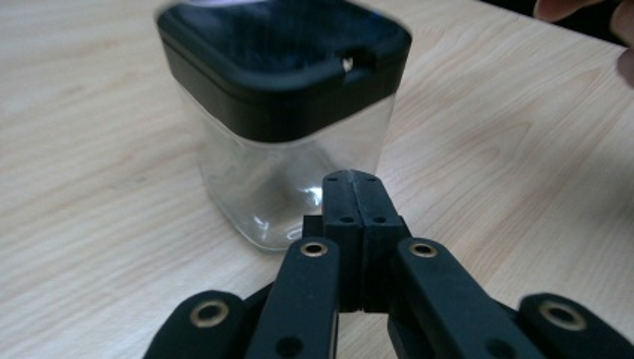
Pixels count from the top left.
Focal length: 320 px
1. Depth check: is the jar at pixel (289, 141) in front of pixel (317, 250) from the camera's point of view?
Nope
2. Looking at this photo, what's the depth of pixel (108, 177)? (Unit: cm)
17.4 cm
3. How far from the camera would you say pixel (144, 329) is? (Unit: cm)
12.3 cm
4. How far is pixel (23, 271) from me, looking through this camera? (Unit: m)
0.135 m
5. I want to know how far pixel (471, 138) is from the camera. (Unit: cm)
22.0 cm
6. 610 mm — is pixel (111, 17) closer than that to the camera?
Yep
